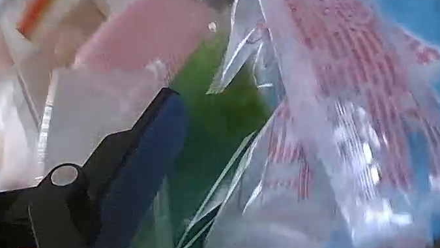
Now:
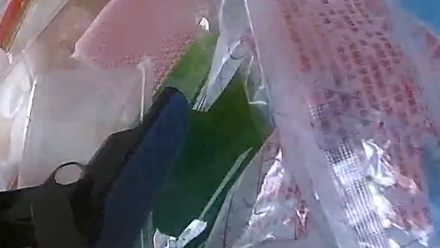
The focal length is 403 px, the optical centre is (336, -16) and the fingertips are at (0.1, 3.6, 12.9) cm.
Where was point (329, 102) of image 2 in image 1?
[328, 76]
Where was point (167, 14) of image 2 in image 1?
[168, 27]
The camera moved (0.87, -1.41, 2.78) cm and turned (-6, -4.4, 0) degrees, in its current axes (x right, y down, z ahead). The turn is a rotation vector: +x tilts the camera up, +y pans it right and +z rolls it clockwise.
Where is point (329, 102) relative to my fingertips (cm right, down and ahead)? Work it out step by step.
Same point in image 1: (328, 76)
Lens distortion: small
Without the rotation = (328, 76) rotated by (6, 4.4, 0) degrees = (359, 33)
Shift in y = 33 − 102 = -69 px
Pixels from centre = 33 − (-16) = 49 px
Depth = (focal length × move down − pixels from centre × move ahead) / shift = (403 × (-1.41) − 49 × 2.78) / (-69) = (-568.23 − 136.22) / (-69) = -704.45 / (-69) = 10.2 cm
Right of the camera = (x − centre x) × depth / focal length = (329 − 336) × 10.2 / 403 = -0.2 cm
Down from the camera = (y − centre y) × depth / focal length = (102 − (-16)) × 10.2 / 403 = 3.0 cm
Offset = (right, down, depth) − fingertips = (-0.2, 3.0, 10.2) − (0.1, 3.6, 12.9) = (-0.3, -0.6, -2.7) cm
If I closed now, would that point be between the fingertips? maybe
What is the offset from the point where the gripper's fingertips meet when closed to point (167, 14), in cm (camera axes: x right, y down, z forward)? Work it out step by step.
Same point in image 1: (168, 27)
Lens distortion: large, but it mostly cancels out here
Without the rotation = (168, 27) rotated by (6, 4.4, 0) degrees = (204, -16)
Shift in x = 204 − 167 = 37 px
Pixels from centre = 204 − 336 = -132 px
Depth = (focal length × move right − pixels from centre × move ahead) / shift = (403 × 0.87 − (-132) × 2.78) / 37 = (350.61 − (-366.96)) / 37 = 717.57 / 37 = 19.4 cm
Right of the camera ≈ -8.7 cm
Down from the camera ≈ 1.5 cm
Offset = (right, down, depth) − fingertips = (-8.7, 1.5, 19.4) − (0.1, 3.6, 12.9) = (-8.8, -2.1, 6.5) cm
If I closed now, would that point be between the fingertips? no
